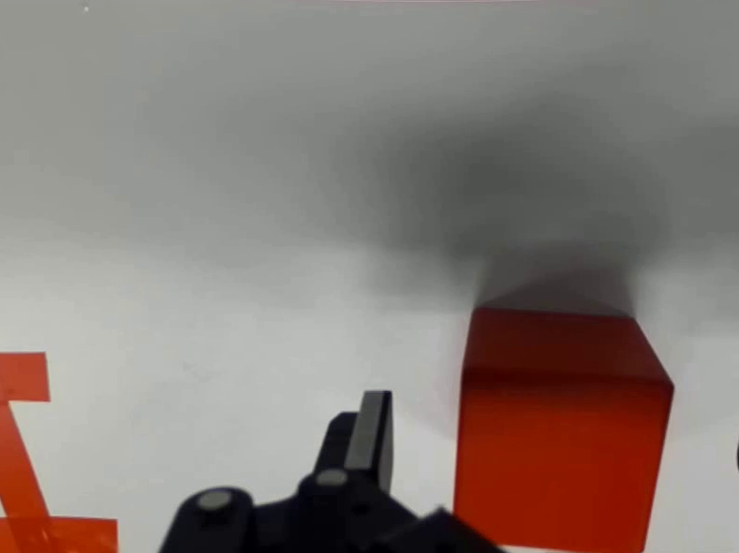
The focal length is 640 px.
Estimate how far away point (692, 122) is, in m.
0.175
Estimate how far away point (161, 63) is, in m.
0.181
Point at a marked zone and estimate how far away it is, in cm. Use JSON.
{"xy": [1, 440], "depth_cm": 23.1}
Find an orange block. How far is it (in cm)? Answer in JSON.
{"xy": [563, 468], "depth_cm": 15.7}
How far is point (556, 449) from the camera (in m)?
0.155
